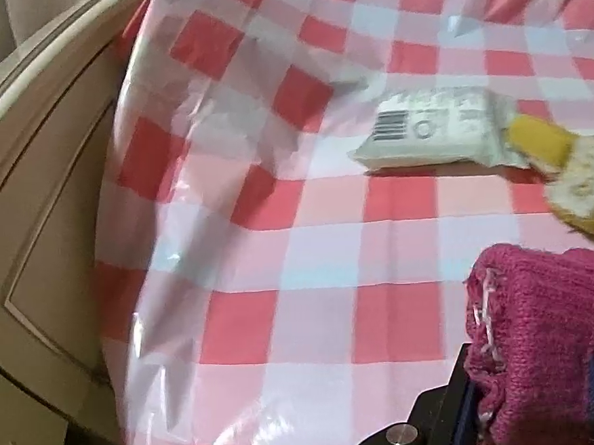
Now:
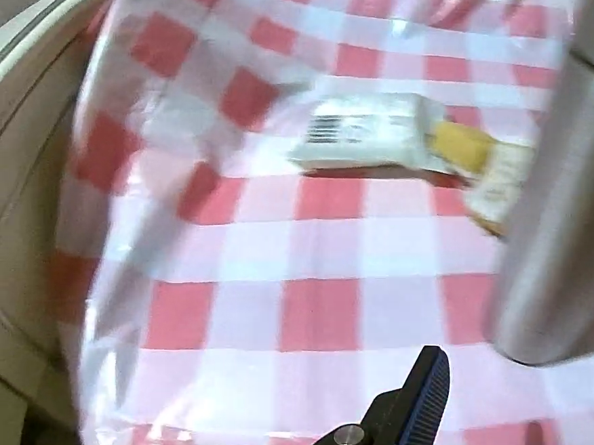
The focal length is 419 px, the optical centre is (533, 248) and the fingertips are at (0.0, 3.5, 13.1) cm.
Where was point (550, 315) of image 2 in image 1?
out of view
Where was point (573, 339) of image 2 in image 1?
out of view
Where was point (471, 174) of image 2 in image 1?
[553, 168]
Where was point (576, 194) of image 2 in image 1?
out of view
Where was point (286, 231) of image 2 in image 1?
[356, 233]
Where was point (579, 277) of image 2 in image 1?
out of view
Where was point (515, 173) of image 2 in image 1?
out of view
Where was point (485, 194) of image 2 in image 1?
[571, 189]
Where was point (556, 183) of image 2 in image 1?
out of view
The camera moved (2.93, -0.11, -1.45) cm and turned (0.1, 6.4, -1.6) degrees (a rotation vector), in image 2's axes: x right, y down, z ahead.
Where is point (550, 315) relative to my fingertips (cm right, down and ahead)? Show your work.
In image 1: out of view, so can't triangulate
Estimated depth ~ 21.0 cm
Right of the camera = (x - centre x) * depth / focal length = (550 - 533) * 21.0 / 419 = 0.9 cm
Down from the camera = (y - centre y) * depth / focal length = (315 - 248) * 21.0 / 419 = 3.4 cm
From the fingertips = (right, down, depth) - fingertips = (0.9, 3.4, 21.0) - (0.0, 3.5, 13.1) = (0.9, -0.1, 7.9) cm
Between the fingers? no
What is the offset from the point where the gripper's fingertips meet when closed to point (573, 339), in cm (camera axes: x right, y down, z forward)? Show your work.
In image 1: out of view, so can't triangulate
Estimated depth ~ 24.0 cm
Right of the camera ~ 2.3 cm
Down from the camera ~ 5.4 cm
From the fingertips = (right, down, depth) - fingertips = (2.3, 5.4, 24.0) - (0.0, 3.5, 13.1) = (2.3, 1.9, 10.9) cm
Between the fingers? no
